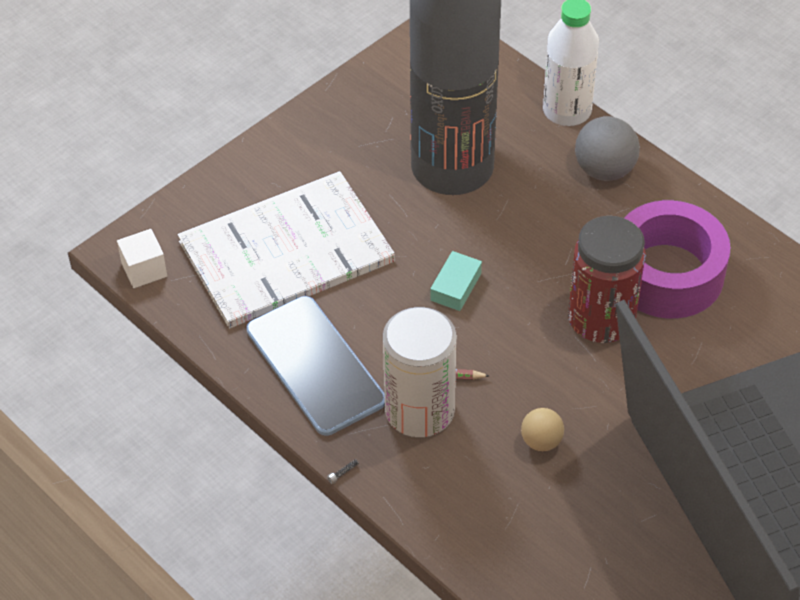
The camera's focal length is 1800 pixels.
> I need to know which of the spot at 756,169 and the ball located at 542,429 is farther from the camera.
The spot at 756,169.
> The spot at 15,484 or the book located at 285,249: which one is farther away from the camera?
The book located at 285,249.
> distance from the spot at 763,382 to the spot at 275,239?
0.51 metres.
> Please tell me the depth of the bolt located at 341,472 as seen from the camera.
1.66 metres.
> In this picture, how far from the camera is the spot at 308,297?
1.78 metres.
> Tell me the distance between the camera and the spot at 763,382.
1.71 metres.
